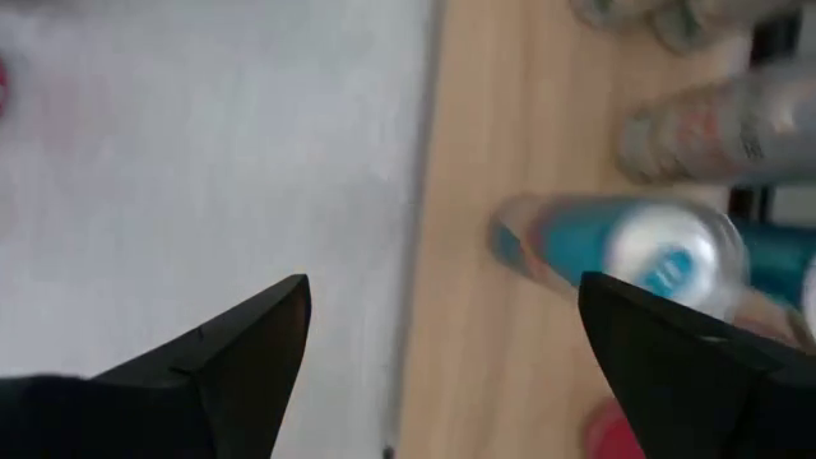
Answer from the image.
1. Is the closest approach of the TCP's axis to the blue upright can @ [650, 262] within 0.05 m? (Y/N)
N.
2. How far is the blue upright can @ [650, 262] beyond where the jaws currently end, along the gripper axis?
About 3.9 cm.
